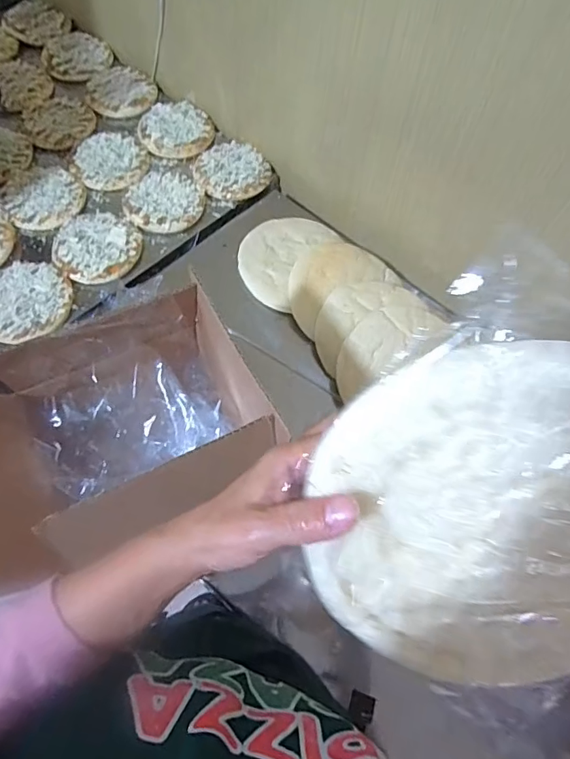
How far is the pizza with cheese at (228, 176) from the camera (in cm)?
94.5
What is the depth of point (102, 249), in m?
0.829
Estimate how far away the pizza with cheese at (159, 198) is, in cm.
89.6
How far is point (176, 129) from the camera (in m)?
0.989
